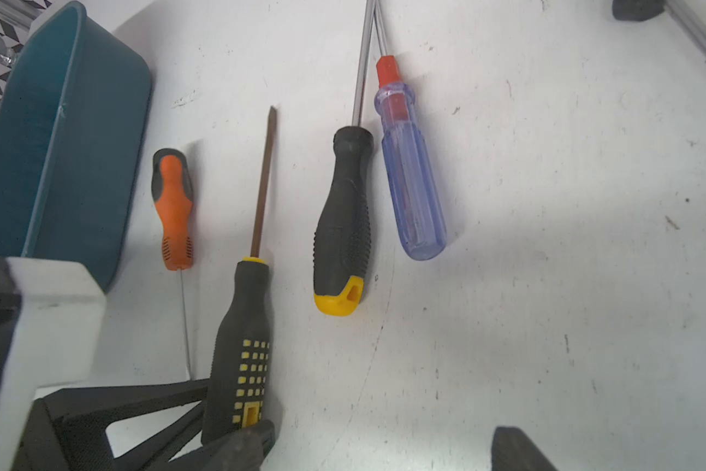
need to line the fingers up with the teal storage box located at x=58, y=176, which way, left or right?
Answer:
left
Are you pointing at the yellow-and-black screwdriver located at x=243, y=335 closely enough that the miss is under 3 cm?
Answer:
no
How much farther forward along the gripper's pointing direction is the teal storage box located at x=58, y=176 than the fingertips? Give it in cm.
Answer:
approx. 18.8 cm
what's the forward distance to the yellow-and-black screwdriver located at x=243, y=335 from the fingertips along the approach axis
Give it in cm.
Answer:
approx. 8.4 cm
